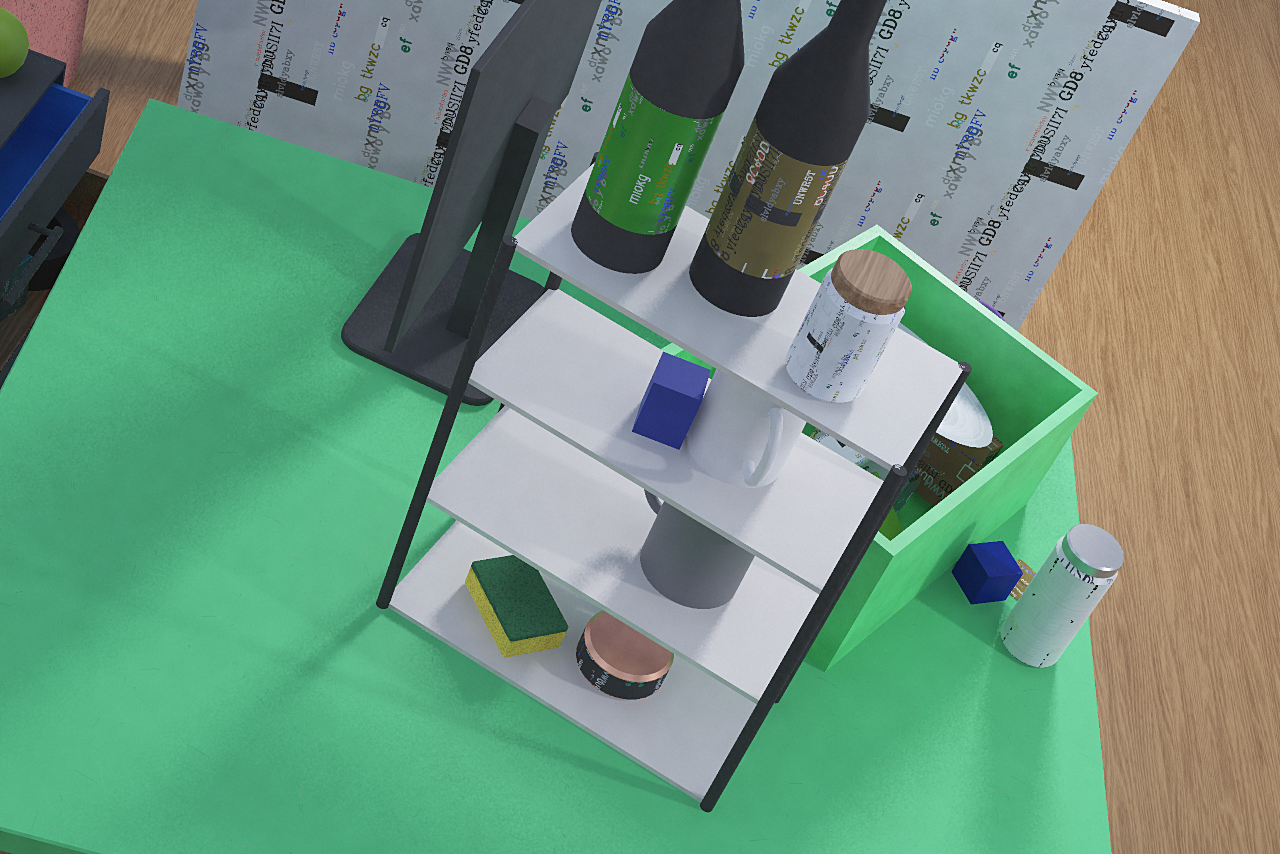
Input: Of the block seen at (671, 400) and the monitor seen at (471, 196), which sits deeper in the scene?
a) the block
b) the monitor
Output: b) the monitor
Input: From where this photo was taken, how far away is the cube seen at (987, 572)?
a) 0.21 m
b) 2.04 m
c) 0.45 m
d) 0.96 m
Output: b) 2.04 m
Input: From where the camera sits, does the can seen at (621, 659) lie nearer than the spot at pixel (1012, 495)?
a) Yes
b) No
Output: a) Yes
